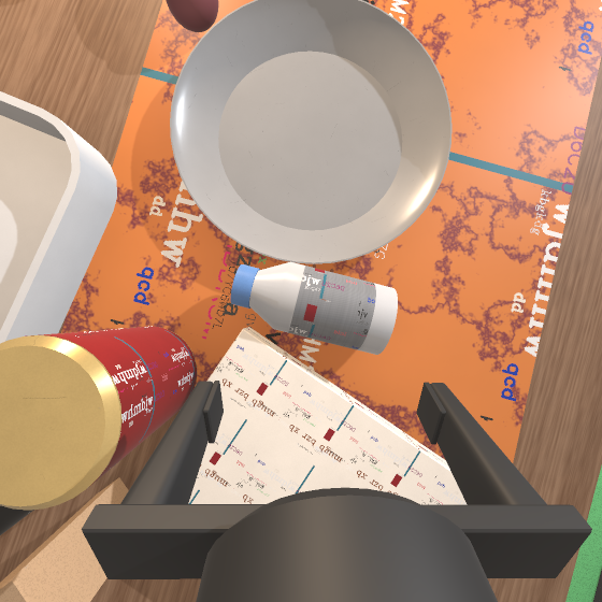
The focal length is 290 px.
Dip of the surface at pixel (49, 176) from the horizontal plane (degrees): 0°
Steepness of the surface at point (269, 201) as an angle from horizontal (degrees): 0°
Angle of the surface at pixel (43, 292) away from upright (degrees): 0°
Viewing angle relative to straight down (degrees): 3°
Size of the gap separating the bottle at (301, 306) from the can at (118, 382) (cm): 4.9 cm
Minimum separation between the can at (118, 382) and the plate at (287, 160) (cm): 8.5 cm
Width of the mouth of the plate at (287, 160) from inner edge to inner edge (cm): 21.2 cm
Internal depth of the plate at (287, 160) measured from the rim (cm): 2.0 cm
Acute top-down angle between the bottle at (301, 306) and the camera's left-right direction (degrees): 14°
